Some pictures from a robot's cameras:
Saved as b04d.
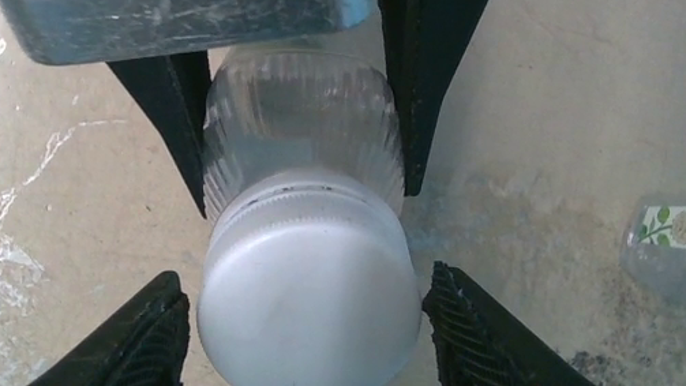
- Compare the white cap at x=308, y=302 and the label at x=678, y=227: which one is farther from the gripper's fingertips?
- the label
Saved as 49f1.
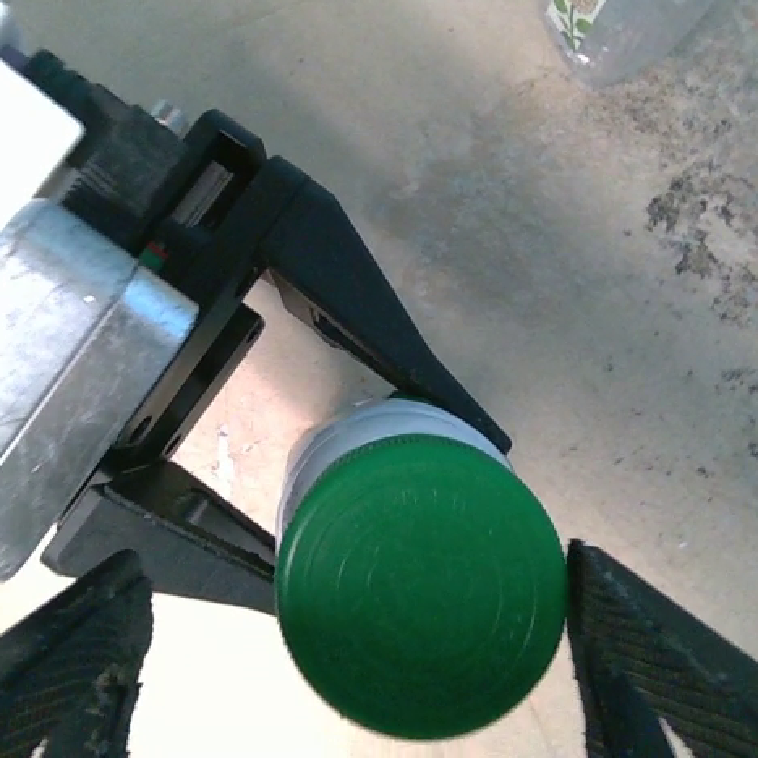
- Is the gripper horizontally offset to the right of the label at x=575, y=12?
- no
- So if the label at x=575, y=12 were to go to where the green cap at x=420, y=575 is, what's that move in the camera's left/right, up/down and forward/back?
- 92 mm to the left; 183 mm down; 197 mm back
